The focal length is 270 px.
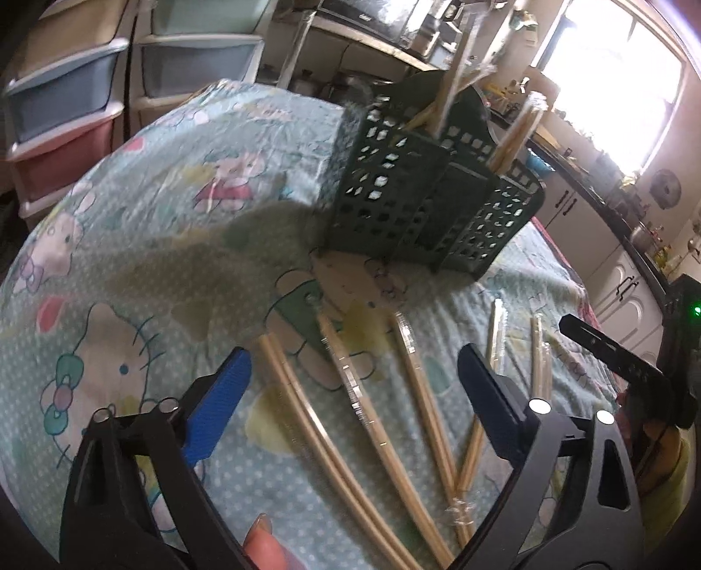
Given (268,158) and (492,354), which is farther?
(268,158)

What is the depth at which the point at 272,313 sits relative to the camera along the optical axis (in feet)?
0.51

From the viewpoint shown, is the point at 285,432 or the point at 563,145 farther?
the point at 563,145

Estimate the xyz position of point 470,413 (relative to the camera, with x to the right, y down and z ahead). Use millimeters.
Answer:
(81, 89, 152)

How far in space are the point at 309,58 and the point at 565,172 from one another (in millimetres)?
1372

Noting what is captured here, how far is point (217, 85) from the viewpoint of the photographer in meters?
0.38

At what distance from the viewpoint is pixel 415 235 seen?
0.677 feet

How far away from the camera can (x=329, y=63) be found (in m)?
0.94

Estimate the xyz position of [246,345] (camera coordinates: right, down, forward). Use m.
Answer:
(-0.055, 0.036, 0.136)

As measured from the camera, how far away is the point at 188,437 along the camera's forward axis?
5.7 centimetres

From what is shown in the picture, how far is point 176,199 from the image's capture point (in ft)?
0.61

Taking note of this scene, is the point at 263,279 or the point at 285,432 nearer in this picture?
the point at 285,432

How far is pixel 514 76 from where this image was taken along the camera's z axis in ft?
4.07

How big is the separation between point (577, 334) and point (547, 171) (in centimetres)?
135.3

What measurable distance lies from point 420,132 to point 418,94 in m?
0.04

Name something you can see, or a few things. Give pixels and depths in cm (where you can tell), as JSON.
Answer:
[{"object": "cartoon-cat tablecloth", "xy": [131, 245], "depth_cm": 14.4}, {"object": "blown-out window", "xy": [614, 88]}, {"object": "green utensil basket", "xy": [416, 205], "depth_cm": 18.2}]

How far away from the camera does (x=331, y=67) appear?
3.145 feet

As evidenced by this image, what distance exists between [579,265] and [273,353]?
5.552ft
